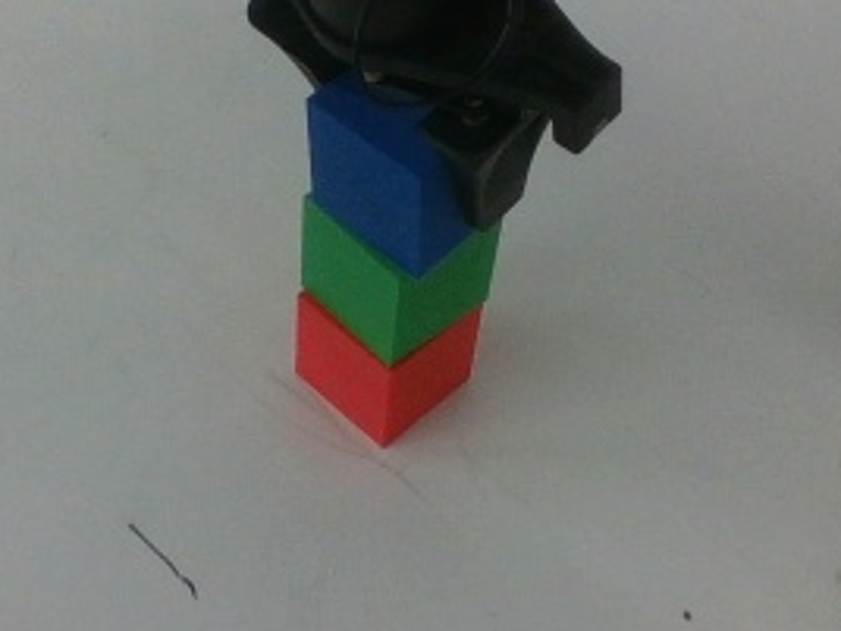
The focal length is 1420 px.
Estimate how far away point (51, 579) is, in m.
0.51
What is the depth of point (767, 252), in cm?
61.8
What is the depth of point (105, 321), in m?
0.58
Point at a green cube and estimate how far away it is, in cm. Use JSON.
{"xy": [393, 309], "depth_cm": 47.4}
